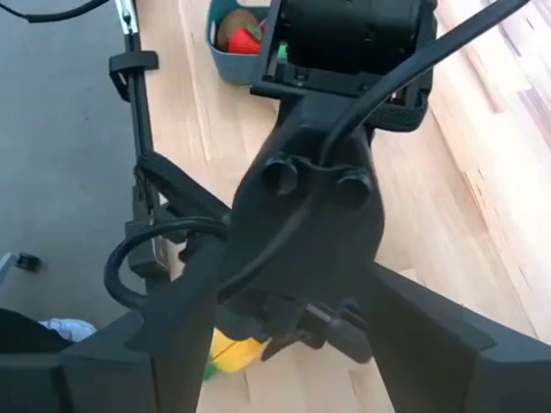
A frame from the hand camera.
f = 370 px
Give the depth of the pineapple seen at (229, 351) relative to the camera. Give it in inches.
12.2 in or so.
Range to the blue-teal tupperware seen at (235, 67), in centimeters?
42.3 cm.
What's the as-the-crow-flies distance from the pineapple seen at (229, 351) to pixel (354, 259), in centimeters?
Roughly 20.4 cm in a straight line.
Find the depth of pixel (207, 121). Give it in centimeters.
44.2 cm or so.
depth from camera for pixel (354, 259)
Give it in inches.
Around 5.8 in.
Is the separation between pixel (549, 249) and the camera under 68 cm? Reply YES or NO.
YES
